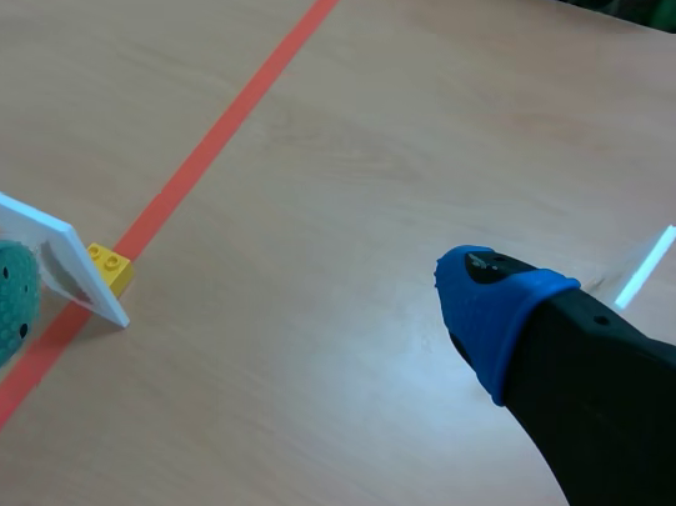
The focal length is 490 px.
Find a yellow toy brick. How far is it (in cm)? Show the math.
Location: (116, 269)
Endpoints: (96, 243), (127, 284)
Span in the image = √((127 − 96)² + (284 − 243)²) = 51 px
Actual span ≈ 3.6 cm
Distance from the camera = focal length × actual span / span in the image = 490 × 3.6 / 51 = 34.6 cm
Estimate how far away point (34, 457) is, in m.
0.297
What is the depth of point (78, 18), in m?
0.497
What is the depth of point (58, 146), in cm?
41.4
